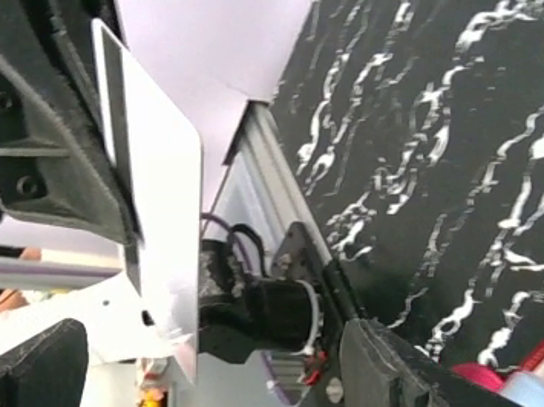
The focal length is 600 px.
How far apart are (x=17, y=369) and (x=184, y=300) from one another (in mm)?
53

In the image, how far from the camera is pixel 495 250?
1.171 feet

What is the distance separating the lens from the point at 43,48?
0.609 feet

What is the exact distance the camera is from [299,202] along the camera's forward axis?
1.939 ft

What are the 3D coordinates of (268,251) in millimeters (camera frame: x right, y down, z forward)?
(-4, 52, 639)

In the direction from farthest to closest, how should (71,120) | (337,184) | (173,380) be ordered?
(173,380) > (337,184) > (71,120)

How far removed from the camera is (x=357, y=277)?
482 millimetres

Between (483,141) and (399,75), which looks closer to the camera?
(483,141)

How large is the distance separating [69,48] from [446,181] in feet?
0.935

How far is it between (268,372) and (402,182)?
255 millimetres

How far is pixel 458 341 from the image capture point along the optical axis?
1.212ft

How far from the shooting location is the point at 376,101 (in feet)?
1.637

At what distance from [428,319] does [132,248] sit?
0.912 feet

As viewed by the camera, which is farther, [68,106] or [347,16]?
[347,16]

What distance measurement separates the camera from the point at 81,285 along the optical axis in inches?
29.72

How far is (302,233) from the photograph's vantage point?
561 mm

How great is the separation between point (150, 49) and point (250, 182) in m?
0.184

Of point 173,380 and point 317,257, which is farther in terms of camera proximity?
point 173,380

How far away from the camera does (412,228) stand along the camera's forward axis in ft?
1.406

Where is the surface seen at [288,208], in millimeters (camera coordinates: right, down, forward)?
(16, 6, 613)

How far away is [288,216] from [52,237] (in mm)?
330

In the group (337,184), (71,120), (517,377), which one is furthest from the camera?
(337,184)

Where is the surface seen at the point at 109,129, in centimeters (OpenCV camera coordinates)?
(-4.3, -1.9, 15.9)
